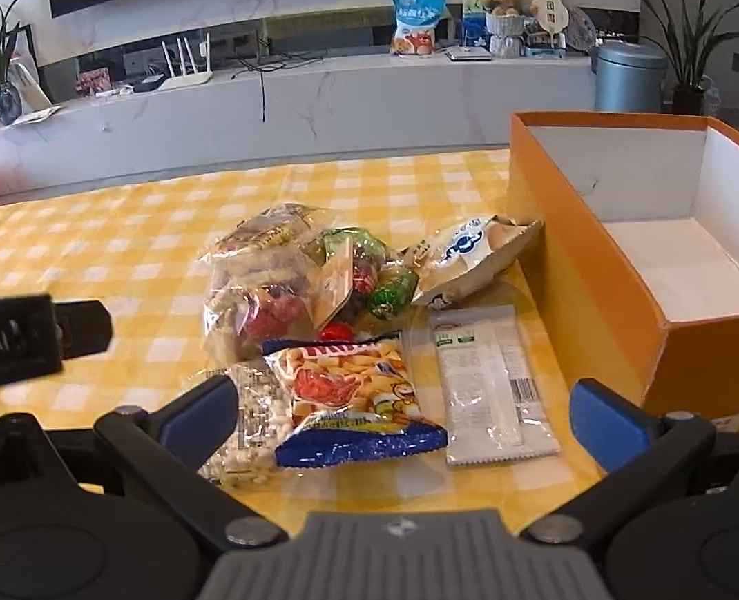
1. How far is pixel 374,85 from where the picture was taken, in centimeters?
The camera is 159.6 cm from pixel 374,85.
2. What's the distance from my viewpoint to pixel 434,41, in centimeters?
It's about 166.9 cm away.
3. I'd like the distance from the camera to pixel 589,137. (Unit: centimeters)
Roughly 41.1 cm.
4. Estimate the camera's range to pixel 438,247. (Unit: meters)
About 0.393 m from the camera.
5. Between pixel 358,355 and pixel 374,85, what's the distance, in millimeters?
Close to 1496 mm.
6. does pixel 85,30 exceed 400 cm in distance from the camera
no
